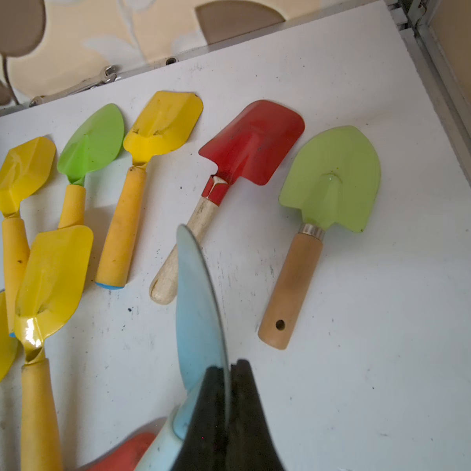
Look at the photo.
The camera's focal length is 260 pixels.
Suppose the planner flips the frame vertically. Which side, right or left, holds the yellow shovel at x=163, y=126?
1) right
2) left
2) left
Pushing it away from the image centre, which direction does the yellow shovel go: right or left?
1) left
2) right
1) left
